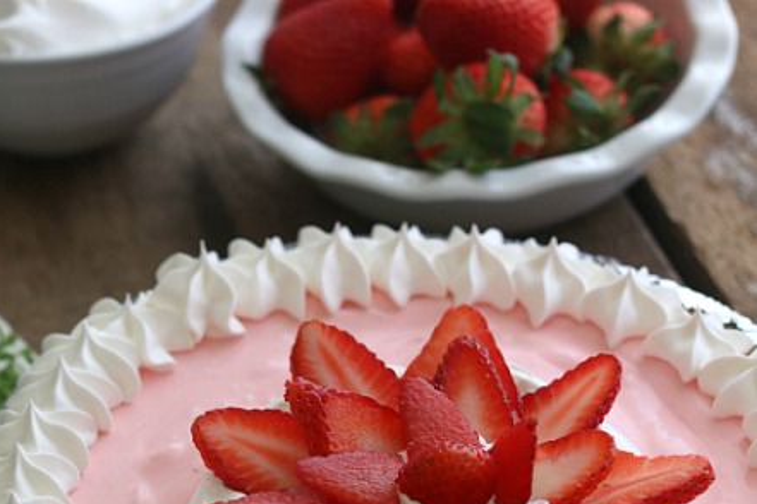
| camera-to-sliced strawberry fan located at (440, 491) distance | 20.7 inches |
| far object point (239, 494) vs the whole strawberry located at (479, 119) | The whole strawberry located at (479, 119) |
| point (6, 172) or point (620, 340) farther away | Point (6, 172) |
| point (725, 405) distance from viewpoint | 22.8 inches |
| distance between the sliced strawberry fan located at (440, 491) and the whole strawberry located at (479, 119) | 7.9 inches |
